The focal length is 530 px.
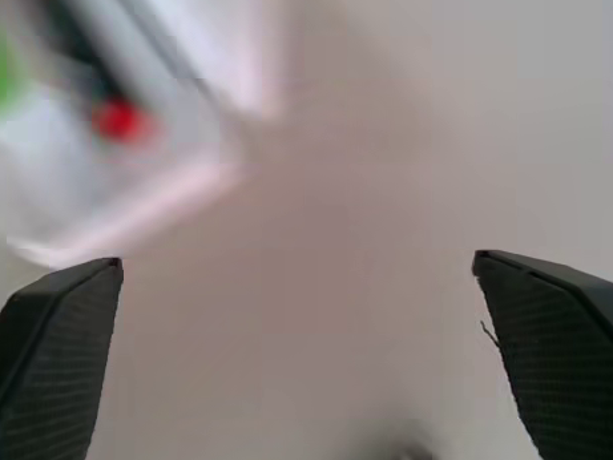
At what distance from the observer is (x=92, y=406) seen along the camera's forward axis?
3.19 inches

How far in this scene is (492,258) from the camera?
0.102 m

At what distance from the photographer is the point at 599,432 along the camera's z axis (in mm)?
71

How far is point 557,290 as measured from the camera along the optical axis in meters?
0.080

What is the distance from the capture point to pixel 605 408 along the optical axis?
0.070m

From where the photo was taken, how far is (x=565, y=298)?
7.7cm

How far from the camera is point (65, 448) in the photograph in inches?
2.71

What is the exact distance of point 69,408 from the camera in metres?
0.071
